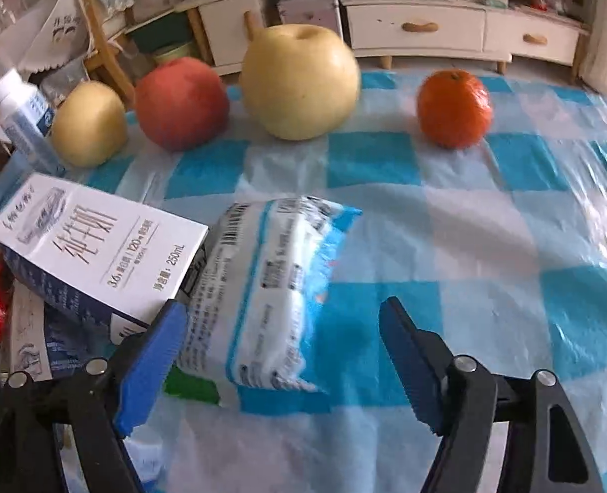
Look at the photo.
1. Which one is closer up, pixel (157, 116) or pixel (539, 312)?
pixel (539, 312)
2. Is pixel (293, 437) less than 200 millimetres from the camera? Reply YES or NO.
YES
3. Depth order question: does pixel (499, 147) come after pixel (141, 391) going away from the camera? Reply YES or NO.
YES
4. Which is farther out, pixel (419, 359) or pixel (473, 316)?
pixel (473, 316)
